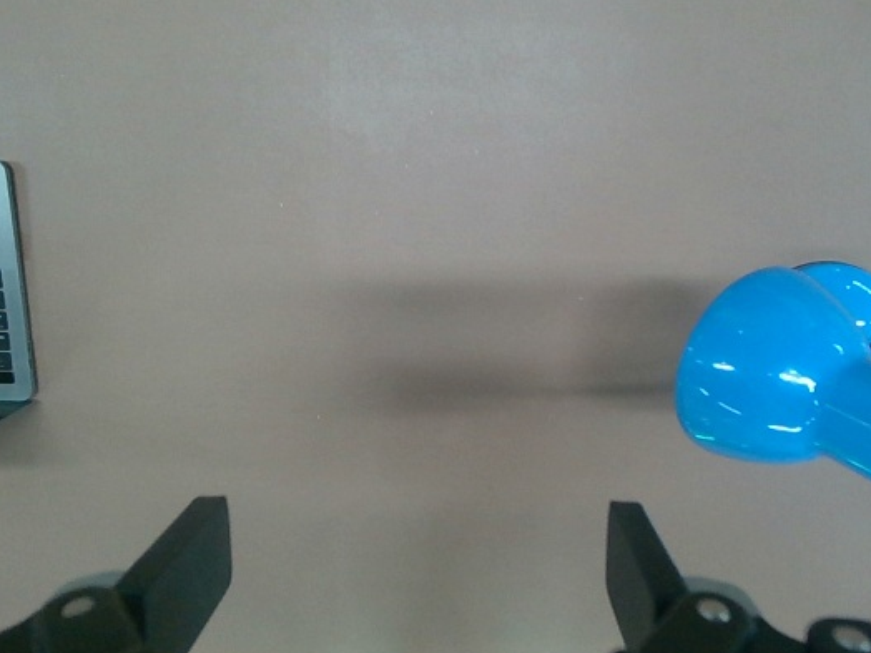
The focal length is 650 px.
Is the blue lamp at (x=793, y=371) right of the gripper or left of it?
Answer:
Right
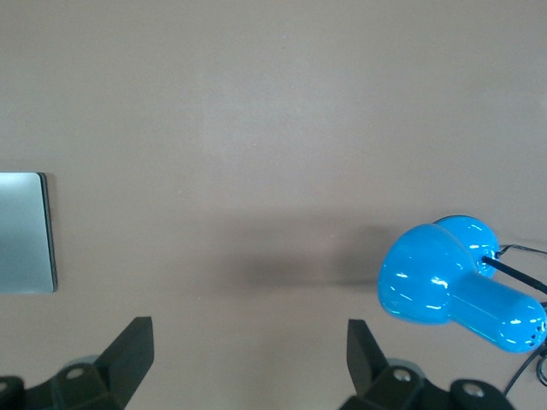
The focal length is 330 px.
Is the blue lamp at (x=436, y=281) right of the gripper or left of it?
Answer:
Right
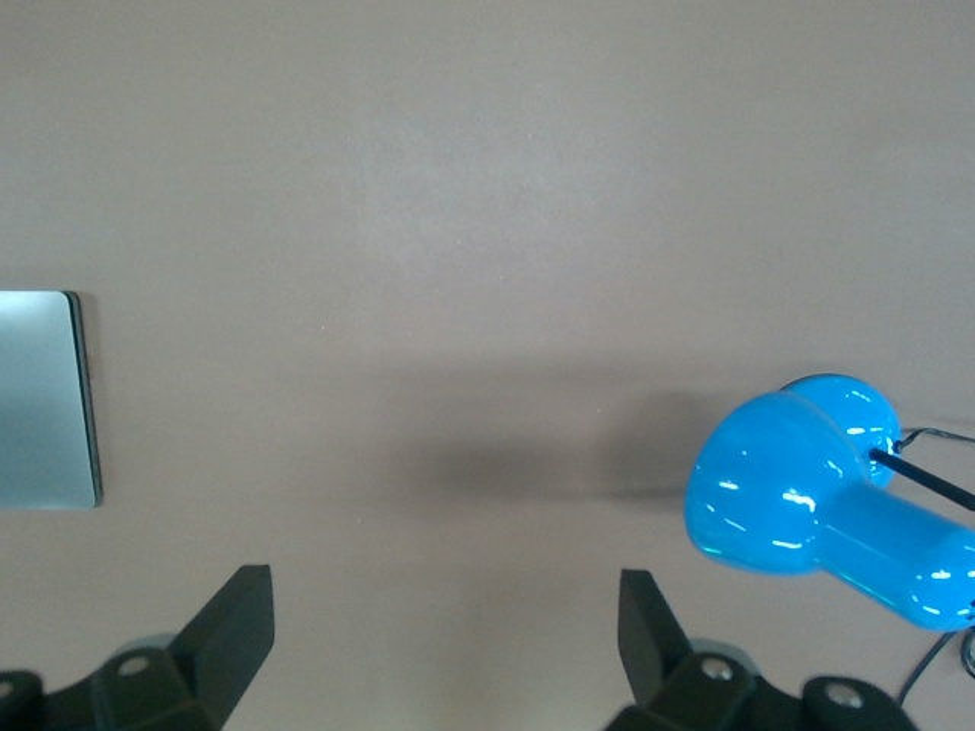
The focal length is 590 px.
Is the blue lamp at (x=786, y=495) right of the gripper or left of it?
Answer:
Right
